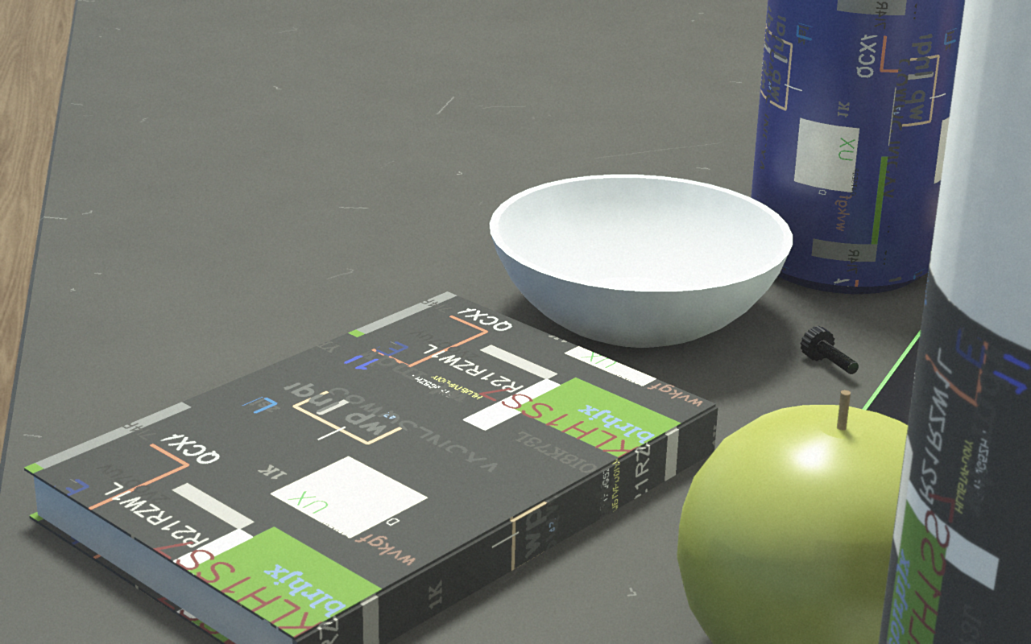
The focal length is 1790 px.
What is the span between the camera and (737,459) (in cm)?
45.6

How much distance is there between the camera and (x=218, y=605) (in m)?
0.486

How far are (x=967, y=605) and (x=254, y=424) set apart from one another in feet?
0.920

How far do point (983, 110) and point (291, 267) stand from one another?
17.29 inches

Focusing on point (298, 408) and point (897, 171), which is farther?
point (897, 171)

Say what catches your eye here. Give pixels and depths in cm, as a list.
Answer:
- bolt (824, 348): 64.4 cm

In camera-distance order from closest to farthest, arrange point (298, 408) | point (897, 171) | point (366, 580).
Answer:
point (366, 580)
point (298, 408)
point (897, 171)

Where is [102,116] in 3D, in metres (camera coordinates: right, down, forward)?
(-0.201, -0.100, 0.873)

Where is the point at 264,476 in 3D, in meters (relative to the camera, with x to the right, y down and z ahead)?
(-0.075, 0.046, 0.534)

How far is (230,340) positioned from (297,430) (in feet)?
0.347

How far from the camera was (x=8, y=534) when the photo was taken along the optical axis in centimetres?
53.5

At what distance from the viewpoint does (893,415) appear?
1.959ft

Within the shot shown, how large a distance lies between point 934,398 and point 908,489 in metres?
0.025

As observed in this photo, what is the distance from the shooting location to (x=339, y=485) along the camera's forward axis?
53.0 centimetres

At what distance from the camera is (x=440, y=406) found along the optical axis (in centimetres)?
57.6

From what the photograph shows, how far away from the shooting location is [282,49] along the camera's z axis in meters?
0.978

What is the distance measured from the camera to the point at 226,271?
2.329 feet

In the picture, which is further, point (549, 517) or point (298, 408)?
point (298, 408)
